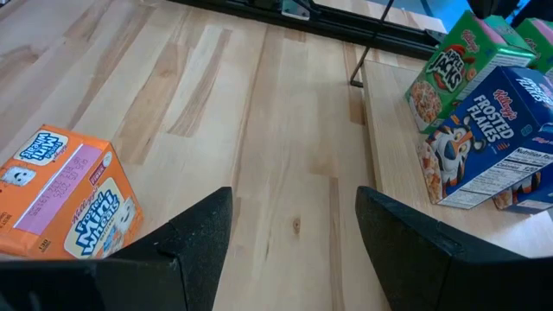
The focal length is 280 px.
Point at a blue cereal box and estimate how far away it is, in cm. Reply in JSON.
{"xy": [488, 148], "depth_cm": 22.8}
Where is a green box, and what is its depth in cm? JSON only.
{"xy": [534, 30], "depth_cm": 29.2}
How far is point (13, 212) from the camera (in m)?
0.138
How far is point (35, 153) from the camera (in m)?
0.158
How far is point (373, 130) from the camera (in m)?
0.335
